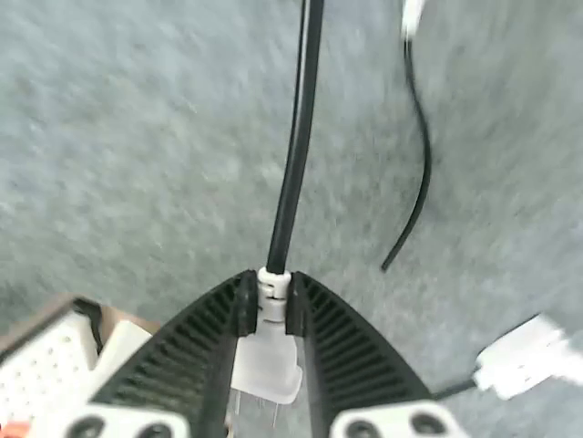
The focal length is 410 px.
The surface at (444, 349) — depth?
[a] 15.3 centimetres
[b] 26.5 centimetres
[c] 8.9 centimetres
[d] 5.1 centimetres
b
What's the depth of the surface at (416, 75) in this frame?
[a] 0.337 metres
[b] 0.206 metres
b
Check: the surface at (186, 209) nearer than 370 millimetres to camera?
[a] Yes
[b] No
a
